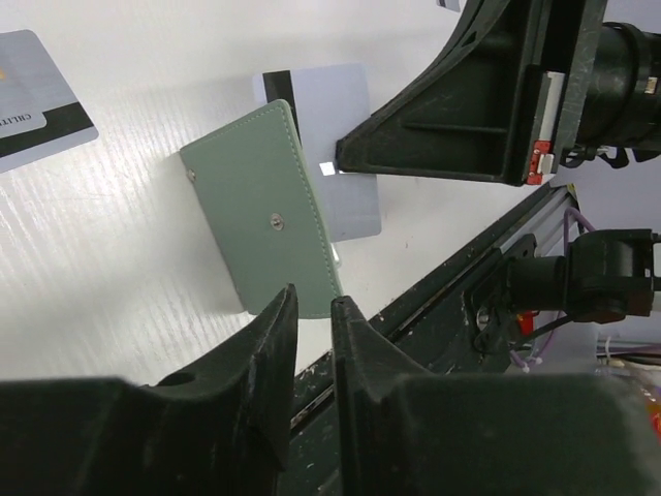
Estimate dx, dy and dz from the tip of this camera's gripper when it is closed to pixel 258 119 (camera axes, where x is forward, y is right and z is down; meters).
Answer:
(0.030, -0.027, -0.078)

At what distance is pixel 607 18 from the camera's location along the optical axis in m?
0.568

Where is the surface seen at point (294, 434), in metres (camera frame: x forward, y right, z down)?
(0.268, -0.025, 0.120)

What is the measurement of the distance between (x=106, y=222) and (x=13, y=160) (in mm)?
45

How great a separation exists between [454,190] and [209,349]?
310mm

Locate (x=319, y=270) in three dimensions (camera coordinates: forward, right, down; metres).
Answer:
(0.196, -0.006, 0.008)

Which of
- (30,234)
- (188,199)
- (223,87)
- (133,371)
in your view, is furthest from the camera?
(223,87)

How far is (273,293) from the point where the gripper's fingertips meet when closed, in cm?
7.8

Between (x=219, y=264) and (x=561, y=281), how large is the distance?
364mm

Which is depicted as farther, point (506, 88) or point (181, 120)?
point (181, 120)

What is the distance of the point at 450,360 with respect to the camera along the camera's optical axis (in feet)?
1.300

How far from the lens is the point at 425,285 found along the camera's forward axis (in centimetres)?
38.3

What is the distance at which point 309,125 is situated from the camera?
7.48 inches

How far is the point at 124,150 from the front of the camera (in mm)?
208

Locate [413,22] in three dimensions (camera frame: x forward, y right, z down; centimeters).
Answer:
(40.7, 8.2, -23.4)

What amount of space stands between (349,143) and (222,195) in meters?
0.075

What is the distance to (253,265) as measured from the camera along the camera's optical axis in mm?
224

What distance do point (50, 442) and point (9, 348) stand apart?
7.16 inches

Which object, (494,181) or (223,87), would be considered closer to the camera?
(494,181)

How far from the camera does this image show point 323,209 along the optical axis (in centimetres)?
20.1

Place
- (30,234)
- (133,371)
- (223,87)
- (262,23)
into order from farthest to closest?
1. (262,23)
2. (223,87)
3. (133,371)
4. (30,234)

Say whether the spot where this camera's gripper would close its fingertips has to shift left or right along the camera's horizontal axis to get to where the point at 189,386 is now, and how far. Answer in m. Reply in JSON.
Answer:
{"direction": "left", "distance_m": 0.018}

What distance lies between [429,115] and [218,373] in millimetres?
159

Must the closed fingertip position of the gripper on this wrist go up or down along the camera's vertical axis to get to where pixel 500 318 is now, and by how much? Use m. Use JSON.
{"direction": "down", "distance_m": 0.056}

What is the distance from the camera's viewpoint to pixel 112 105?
0.205m

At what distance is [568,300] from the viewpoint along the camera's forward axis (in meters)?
0.415

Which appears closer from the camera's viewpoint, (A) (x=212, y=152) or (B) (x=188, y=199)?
(A) (x=212, y=152)
